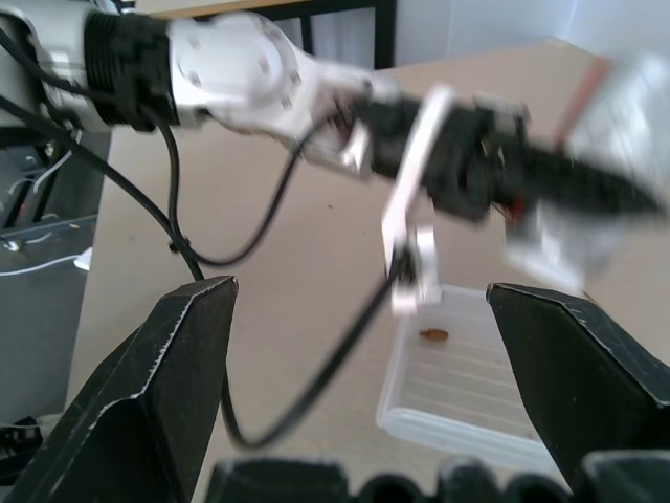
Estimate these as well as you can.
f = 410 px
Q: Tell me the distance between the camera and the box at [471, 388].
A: About 0.269 m.
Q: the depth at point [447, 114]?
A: Depth: 0.196 m.
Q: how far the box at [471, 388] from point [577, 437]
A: Best guess: 0.211 m.
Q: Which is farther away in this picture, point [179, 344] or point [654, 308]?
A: Point [654, 308] is deeper.
